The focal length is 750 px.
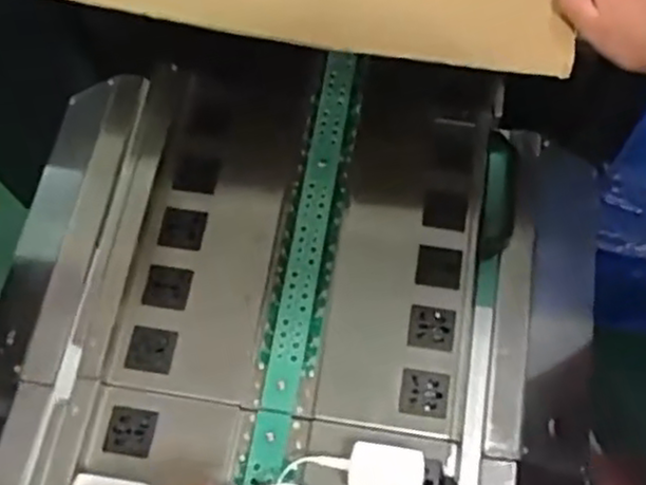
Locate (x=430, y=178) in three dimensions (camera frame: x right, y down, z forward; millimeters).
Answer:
(107, -64, 740)

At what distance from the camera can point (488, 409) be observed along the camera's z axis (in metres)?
0.684

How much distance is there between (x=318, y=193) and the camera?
73.3 centimetres

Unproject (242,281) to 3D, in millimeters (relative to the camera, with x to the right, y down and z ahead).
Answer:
(-77, 37, 715)

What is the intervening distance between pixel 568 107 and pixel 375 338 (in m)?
0.327

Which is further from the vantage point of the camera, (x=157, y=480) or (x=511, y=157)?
(x=511, y=157)

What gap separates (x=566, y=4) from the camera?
0.617 m

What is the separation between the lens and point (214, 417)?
67.1 cm

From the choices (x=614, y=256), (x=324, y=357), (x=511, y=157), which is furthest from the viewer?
(x=614, y=256)

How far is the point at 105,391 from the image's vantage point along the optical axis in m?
0.669

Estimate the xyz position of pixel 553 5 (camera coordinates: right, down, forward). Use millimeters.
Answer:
(197, -202, 625)

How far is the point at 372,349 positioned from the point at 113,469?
24.6 cm

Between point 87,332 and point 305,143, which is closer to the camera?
point 87,332

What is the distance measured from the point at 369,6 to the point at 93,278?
0.360 m

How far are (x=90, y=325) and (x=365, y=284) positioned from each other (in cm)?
25.5

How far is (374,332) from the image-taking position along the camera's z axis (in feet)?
2.261

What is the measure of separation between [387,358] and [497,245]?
0.156 m

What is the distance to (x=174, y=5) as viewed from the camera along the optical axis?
623 mm

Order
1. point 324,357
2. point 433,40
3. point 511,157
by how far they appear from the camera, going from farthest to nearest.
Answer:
point 511,157 > point 324,357 > point 433,40

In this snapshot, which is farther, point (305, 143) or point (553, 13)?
point (305, 143)

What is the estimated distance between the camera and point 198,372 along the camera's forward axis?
0.685 meters

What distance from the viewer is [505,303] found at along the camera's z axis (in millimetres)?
720

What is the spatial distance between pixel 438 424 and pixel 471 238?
17.6 centimetres
